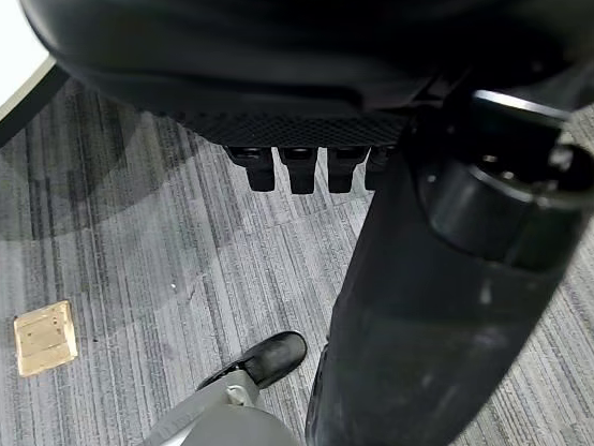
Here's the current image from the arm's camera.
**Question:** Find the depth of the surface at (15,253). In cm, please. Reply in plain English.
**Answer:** Close to 73.7 centimeters.

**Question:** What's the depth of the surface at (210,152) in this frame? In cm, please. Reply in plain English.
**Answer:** 74.8 centimeters.

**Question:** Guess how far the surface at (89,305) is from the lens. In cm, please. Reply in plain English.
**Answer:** About 68.0 centimeters from the camera.

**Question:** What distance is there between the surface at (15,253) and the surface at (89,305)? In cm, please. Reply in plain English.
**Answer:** 21.6 centimeters

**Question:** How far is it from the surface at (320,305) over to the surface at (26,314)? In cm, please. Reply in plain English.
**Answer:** 58.9 centimeters or so.

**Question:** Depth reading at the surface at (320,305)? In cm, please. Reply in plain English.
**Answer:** About 61.4 centimeters.

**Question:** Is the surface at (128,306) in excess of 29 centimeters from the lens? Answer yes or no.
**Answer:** Yes

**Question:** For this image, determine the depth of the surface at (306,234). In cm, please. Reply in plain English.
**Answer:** Roughly 66.1 centimeters from the viewpoint.

